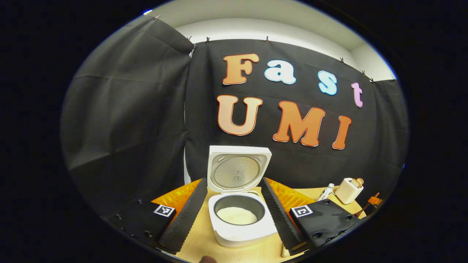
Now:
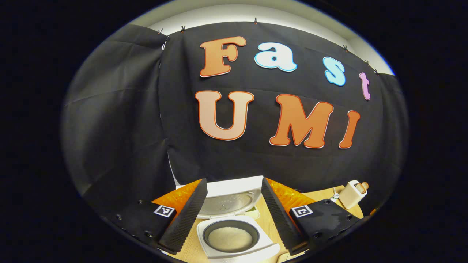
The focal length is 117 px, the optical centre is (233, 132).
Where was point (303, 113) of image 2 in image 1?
[300, 116]
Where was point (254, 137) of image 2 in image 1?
[260, 133]
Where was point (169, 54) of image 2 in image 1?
[197, 62]
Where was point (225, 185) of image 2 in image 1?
[243, 148]
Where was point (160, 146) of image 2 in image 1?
[179, 137]
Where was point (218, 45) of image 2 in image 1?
[237, 60]
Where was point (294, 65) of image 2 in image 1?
[294, 79]
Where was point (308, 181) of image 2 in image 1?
[305, 176]
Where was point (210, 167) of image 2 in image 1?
hidden
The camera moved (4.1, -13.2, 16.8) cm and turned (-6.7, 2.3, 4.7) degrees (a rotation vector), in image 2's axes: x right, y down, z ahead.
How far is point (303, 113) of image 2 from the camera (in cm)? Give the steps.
Match in image 1: (300, 116)
Lens distortion: too large to triangulate
Depth ~ 54.8 cm
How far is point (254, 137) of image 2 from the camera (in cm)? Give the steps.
Match in image 1: (260, 133)
Lens distortion: small
Corrected for the turn = (260, 133) rotated by (6.7, -2.3, -4.7) degrees = (255, 117)
Disparity in y = 117 - 137 = -20 px
Pixels from centre = 117 - 132 = -15 px
Depth = (focal length * move down - pixels from centre * move ahead) / disparity = (117 * (-13.2) - (-15) * 16.8) / (-20) = (-1544.4 - (-252)) / (-20) = -1292.4 / (-20) = 64.6 cm
